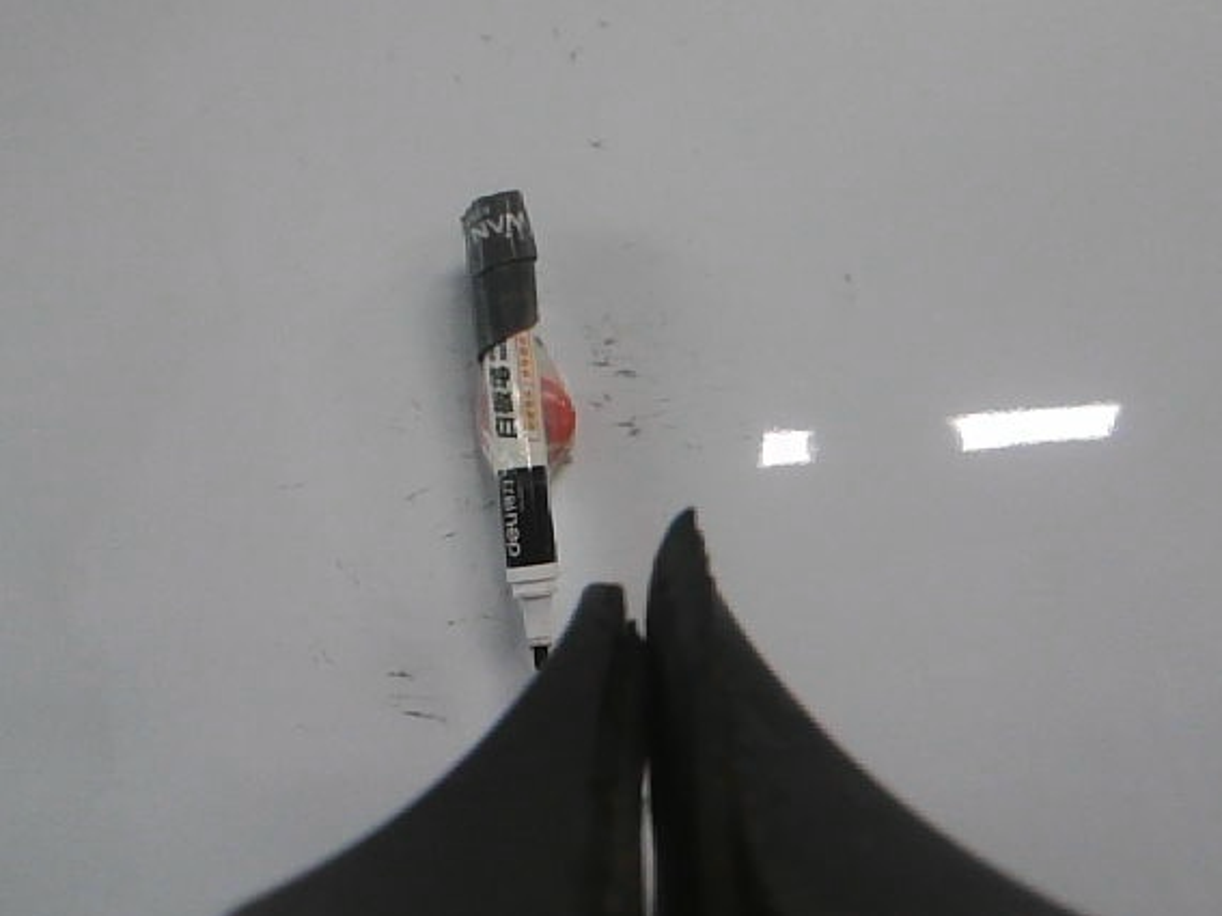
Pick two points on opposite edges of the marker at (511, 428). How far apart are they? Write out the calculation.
Physical size ≈ 1.9 cm
Edge pixels: (482, 431), (544, 426)
Size in pixels = √((544 − 482)² + (431 − 426)²) = 62 px
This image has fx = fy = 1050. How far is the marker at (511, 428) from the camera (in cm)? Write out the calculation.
Distance = focal length × physical size / size in pixels = 1050 × 1.9 / 62 = 32.2 cm
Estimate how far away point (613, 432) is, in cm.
33.2
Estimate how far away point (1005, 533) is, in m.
0.320
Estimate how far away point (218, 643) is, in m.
0.328
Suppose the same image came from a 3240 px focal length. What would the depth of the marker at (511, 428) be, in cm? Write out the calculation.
Distance = focal length × physical size / size in pixels = 3240 × 1.9 / 62 = 99.3 cm
